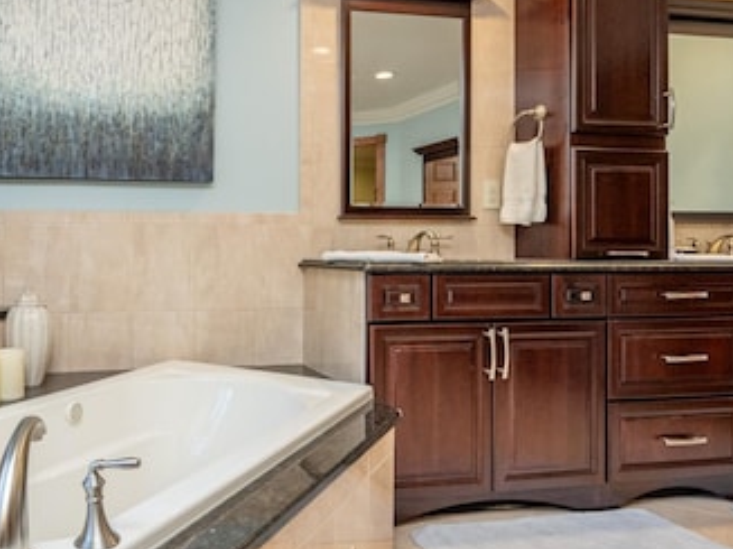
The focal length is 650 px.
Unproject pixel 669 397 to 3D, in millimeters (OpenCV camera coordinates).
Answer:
(1058, 440, 2631)

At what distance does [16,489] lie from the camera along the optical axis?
0.83 meters

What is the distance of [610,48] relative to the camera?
2844mm

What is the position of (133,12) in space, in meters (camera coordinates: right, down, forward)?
(-0.91, -1.03, 2.40)

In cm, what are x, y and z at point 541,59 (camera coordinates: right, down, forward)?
(71, -92, 293)

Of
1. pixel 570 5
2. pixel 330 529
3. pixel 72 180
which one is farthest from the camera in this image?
pixel 570 5

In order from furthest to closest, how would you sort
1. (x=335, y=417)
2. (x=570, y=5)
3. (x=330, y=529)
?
1. (x=570, y=5)
2. (x=335, y=417)
3. (x=330, y=529)

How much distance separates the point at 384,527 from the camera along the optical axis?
6.36 ft

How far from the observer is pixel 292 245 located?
2.71 meters

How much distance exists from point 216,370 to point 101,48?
4.31 feet

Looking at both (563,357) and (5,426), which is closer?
(5,426)

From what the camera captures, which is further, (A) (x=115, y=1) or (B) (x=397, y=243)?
(B) (x=397, y=243)

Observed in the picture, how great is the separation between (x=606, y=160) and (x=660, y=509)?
134 centimetres

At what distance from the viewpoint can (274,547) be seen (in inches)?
45.4

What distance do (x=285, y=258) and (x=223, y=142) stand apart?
55cm

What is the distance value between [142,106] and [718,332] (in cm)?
232

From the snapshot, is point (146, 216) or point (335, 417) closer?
point (335, 417)

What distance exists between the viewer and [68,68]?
2.31 metres

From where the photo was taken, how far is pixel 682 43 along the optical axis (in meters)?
3.46

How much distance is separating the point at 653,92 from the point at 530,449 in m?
1.55

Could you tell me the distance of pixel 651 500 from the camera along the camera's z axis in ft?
8.95

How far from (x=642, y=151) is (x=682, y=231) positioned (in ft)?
2.31

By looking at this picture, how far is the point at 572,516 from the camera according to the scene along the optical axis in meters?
2.50
